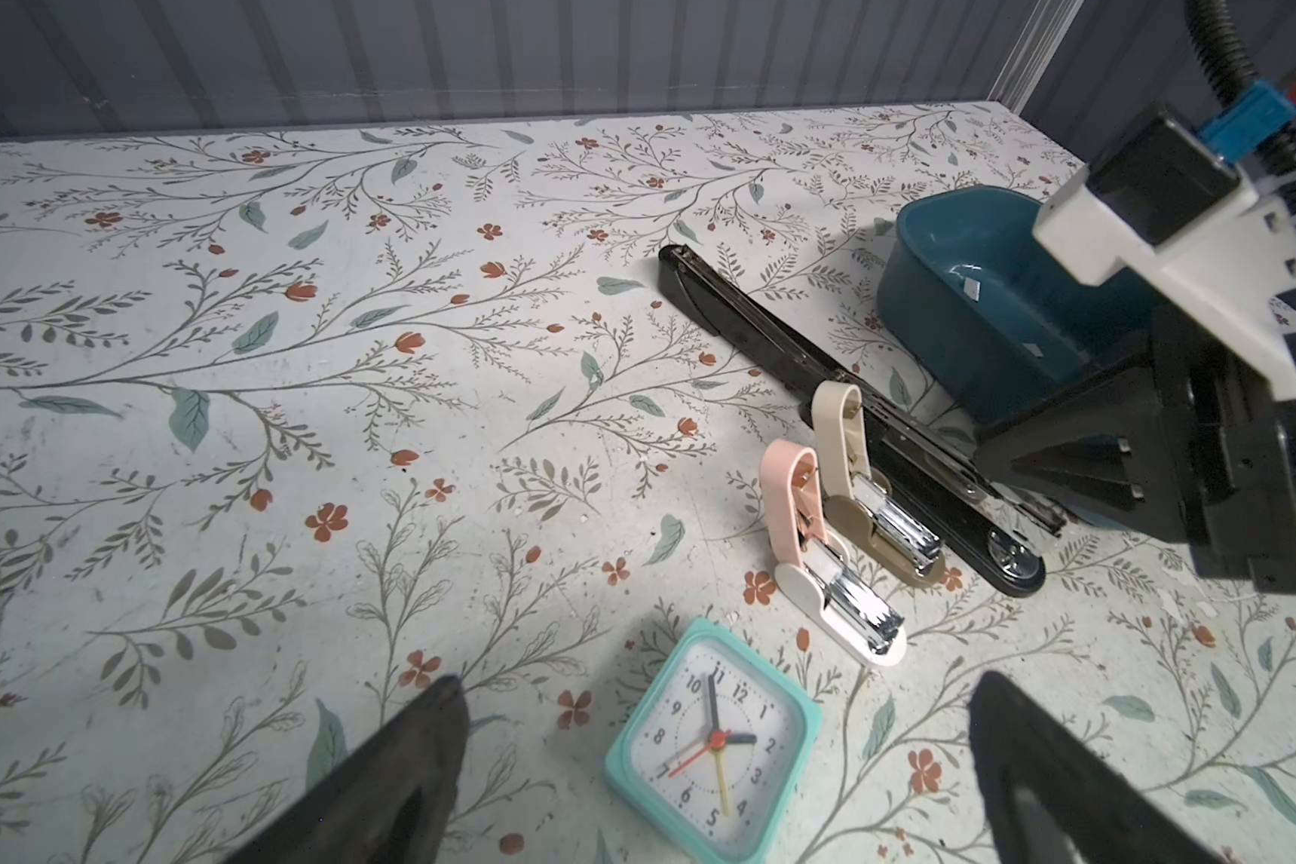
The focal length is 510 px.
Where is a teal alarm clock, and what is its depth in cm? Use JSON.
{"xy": [709, 752], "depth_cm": 18.2}
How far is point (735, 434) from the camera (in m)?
0.297
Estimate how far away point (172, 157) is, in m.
0.346
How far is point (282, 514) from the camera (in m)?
0.226
